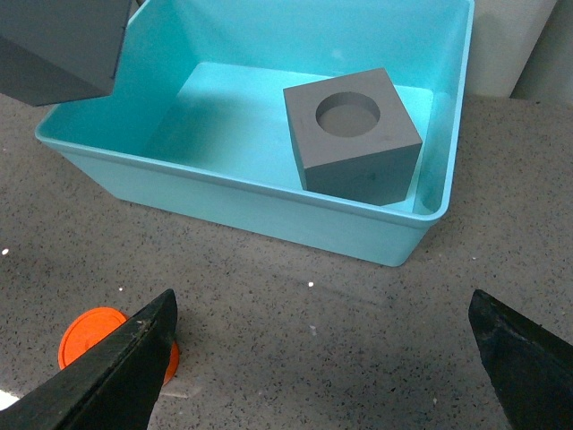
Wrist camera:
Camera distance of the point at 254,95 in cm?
42.4 centimeters.
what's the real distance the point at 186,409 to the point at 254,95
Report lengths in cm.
33.3 centimeters.
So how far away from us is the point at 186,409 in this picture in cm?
26.3 centimeters.
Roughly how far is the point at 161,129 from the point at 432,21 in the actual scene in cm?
30.6 centimeters.
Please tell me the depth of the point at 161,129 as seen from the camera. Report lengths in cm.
41.3 centimeters.
